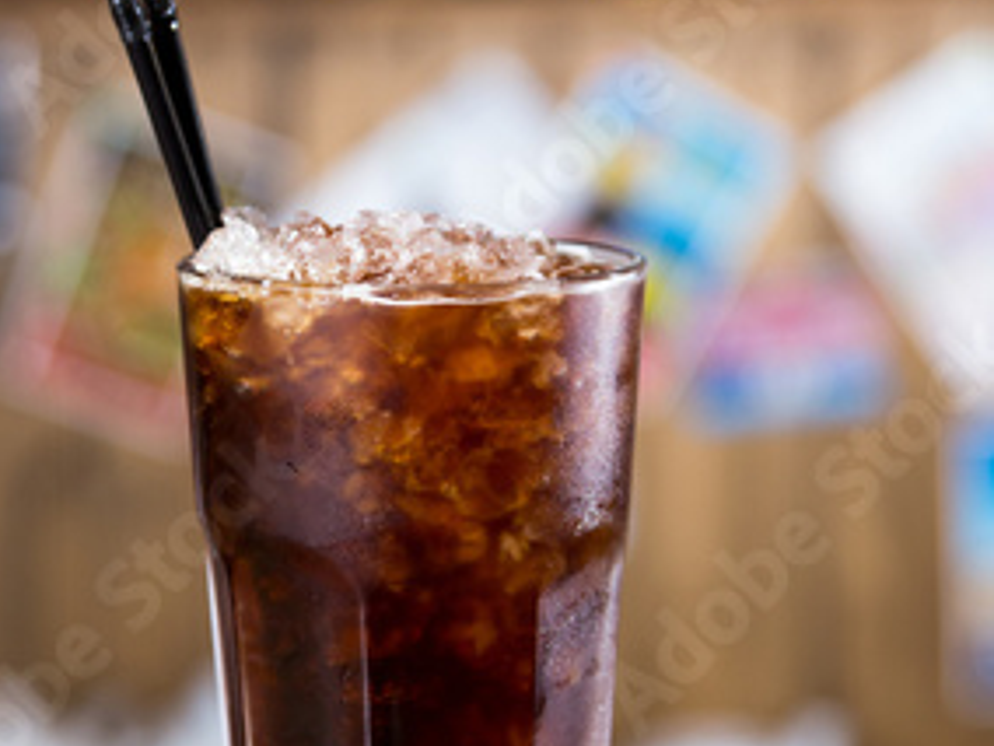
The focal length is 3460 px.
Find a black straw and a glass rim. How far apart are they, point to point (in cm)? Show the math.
Black straw: at (124, 8), depth ~ 64.8 cm
Glass rim: at (446, 292), depth ~ 62.8 cm
Offset in the image plane ~ 8.1 cm
Depth offset = 64.8 - 62.8 = 2.0 cm
Straight-line distance = sqrt(offset in the image plane**2 + depth offset**2) = sqrt(8.1**2 + 2.0**2) = 8.3 cm
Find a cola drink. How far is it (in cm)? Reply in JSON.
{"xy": [414, 674], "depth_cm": 63.9}
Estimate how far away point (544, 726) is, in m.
0.65
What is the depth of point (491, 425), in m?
0.63
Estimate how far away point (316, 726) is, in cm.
64.3
